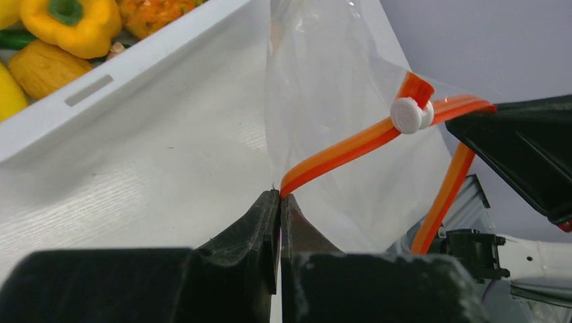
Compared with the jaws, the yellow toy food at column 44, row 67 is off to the left.
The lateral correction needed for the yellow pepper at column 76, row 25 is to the left.
